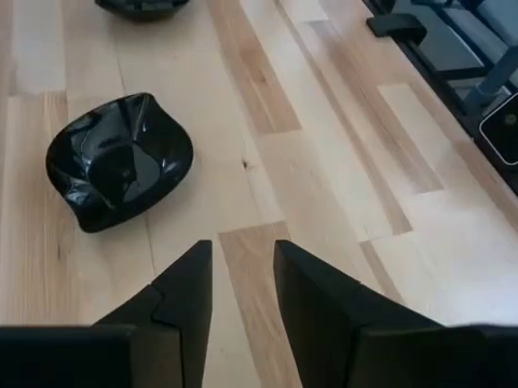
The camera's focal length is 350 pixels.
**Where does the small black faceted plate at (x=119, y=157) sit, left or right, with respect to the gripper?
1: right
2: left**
2

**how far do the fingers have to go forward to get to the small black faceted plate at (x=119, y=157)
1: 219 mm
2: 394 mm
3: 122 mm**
3

